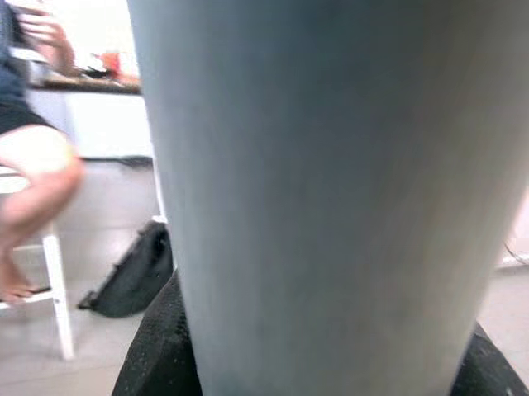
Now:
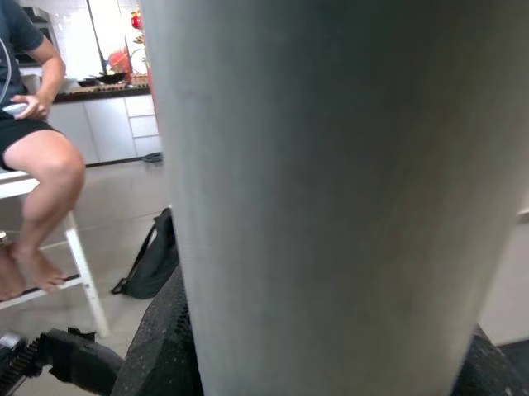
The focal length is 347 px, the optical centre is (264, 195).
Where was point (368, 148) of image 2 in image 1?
out of view
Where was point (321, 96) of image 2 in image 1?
out of view
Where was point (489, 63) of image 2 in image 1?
out of view
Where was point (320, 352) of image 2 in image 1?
out of view
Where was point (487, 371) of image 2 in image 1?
on the gripper
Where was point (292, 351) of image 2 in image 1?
out of view
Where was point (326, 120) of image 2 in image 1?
out of view
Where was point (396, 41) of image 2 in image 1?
out of view
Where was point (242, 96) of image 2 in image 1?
out of view
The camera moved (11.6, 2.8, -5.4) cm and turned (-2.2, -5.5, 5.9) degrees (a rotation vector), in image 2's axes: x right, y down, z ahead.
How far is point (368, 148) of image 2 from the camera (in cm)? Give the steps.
Same point in image 1: out of view, so can't triangulate
Estimated depth: about 5.5 cm
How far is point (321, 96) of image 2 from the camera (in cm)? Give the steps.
Same point in image 1: out of view, so can't triangulate
Estimated depth: about 5.4 cm
